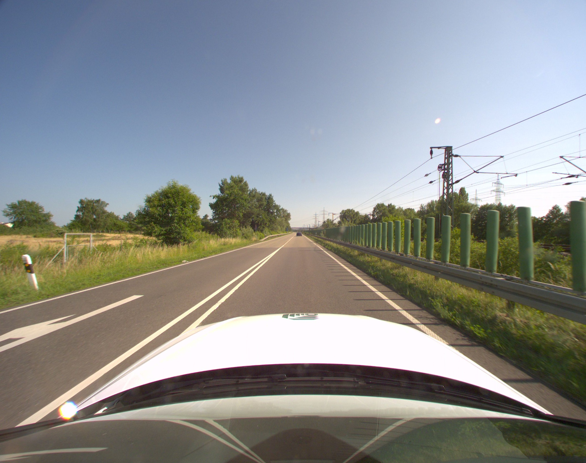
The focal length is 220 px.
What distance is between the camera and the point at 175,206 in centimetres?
1651

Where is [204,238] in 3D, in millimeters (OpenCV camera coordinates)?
(-9695, 826, 23014)

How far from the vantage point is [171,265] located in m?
10.6

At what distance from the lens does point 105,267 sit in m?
9.32

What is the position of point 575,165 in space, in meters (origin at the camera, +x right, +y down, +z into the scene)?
(22.53, -5.15, 17.76)

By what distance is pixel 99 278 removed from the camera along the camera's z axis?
7.44 meters

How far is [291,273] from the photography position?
8.08 metres

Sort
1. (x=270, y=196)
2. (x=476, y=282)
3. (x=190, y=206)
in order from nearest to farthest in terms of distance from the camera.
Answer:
(x=476, y=282), (x=190, y=206), (x=270, y=196)

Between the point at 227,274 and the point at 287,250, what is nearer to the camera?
the point at 227,274

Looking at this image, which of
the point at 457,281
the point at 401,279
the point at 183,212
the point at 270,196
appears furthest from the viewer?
the point at 270,196

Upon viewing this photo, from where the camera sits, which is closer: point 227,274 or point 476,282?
point 476,282

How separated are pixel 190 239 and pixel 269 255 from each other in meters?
8.00

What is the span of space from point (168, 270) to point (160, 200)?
32.2 feet

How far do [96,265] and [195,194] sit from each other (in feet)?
31.5

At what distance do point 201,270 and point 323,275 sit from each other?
198 inches

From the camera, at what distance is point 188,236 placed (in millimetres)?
17683

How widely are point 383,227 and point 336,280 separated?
417cm

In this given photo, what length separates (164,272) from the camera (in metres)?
8.41

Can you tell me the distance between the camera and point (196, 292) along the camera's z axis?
566 centimetres

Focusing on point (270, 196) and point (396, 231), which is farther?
point (270, 196)

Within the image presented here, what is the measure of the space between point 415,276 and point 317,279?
296cm

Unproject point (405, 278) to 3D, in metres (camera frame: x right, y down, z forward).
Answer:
(3.14, 1.39, 6.36)

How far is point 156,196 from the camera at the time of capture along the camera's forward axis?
52.9 feet
